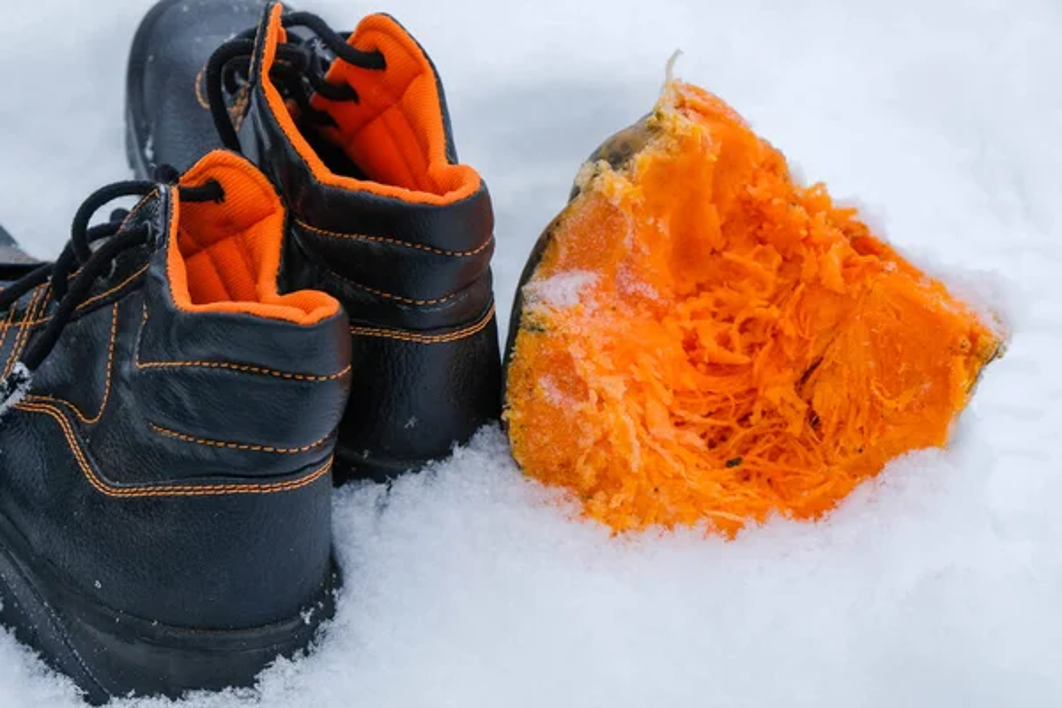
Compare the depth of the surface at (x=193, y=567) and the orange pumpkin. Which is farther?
the orange pumpkin
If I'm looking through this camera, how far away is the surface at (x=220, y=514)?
20 inches
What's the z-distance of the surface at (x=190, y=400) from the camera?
20 inches
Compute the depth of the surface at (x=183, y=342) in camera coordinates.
19 inches
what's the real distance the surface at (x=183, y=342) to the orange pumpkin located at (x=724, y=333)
9 inches
